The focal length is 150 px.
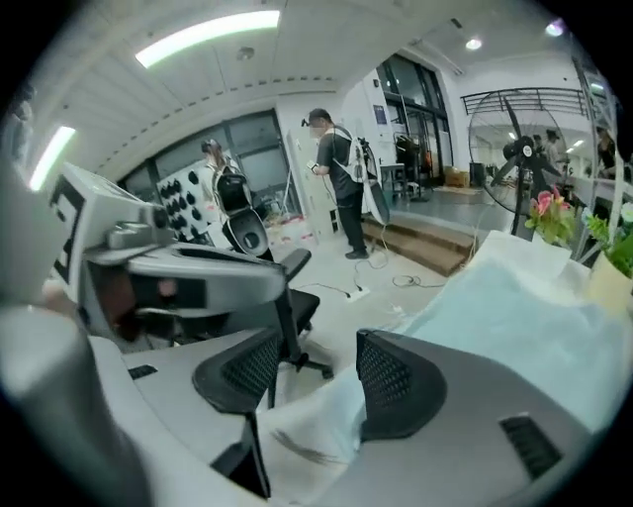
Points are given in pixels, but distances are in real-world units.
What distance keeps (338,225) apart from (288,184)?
4.050 feet

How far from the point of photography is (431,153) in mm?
3365

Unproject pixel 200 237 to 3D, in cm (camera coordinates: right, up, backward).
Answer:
(-225.9, 37.1, -244.5)

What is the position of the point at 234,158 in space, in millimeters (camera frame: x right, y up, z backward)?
(-1481, 1748, -2208)

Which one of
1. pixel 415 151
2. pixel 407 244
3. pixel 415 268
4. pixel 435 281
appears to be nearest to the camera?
pixel 435 281

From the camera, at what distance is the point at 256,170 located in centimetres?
240.9

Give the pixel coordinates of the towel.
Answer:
(513, 326)

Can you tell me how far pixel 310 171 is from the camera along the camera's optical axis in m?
2.057

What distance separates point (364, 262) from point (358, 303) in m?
0.614

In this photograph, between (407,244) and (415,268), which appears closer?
(415,268)

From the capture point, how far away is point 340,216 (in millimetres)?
1571

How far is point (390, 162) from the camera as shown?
2.759 m

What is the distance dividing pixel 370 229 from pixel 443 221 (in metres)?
1.040

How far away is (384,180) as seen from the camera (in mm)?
2715

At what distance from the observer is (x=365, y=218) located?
2537 mm

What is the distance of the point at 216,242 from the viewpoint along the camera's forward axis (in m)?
2.103

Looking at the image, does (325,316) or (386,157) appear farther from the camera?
(386,157)

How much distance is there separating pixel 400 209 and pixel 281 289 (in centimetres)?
280.0
